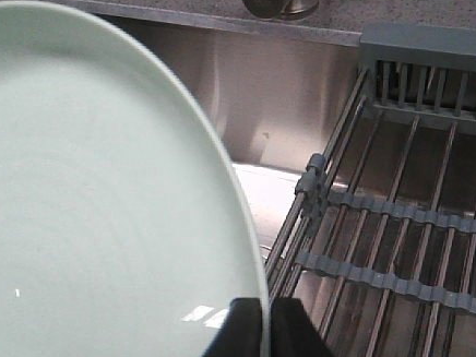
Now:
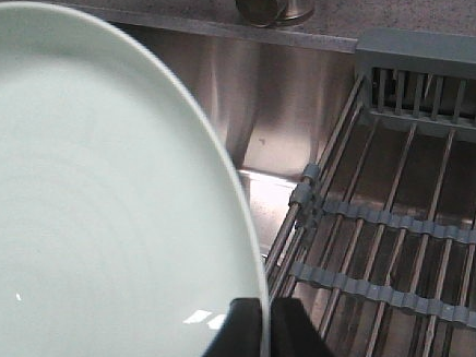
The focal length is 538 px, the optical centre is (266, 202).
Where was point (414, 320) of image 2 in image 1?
[417, 307]
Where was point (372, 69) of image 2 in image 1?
[376, 62]
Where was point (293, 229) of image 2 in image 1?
[298, 218]
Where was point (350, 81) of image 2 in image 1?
[354, 74]
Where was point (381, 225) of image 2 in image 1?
[385, 215]
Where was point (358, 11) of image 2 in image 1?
[362, 5]
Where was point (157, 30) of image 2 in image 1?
[162, 24]
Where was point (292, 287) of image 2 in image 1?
[297, 276]
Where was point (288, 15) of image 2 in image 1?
[293, 9]
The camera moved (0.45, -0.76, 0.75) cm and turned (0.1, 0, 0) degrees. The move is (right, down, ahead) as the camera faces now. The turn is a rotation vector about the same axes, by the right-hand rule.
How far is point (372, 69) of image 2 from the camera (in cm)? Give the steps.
Match in image 1: (376, 62)
Lens distortion: small
Corrected for the turn = (376, 62) rotated by (-0.1, 0, 0) degrees = (376, 63)
Disparity in y = 63 - 69 = -6 px, too small to triangulate
Depth ≈ 49.1 cm
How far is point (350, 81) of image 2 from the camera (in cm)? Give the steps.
Match in image 1: (354, 74)
Lens distortion: small
Corrected for the turn = (354, 74) rotated by (-0.1, 0, 0) degrees = (354, 75)
Disparity in y = 75 - 81 = -6 px, too small to triangulate
Depth ≈ 51.5 cm
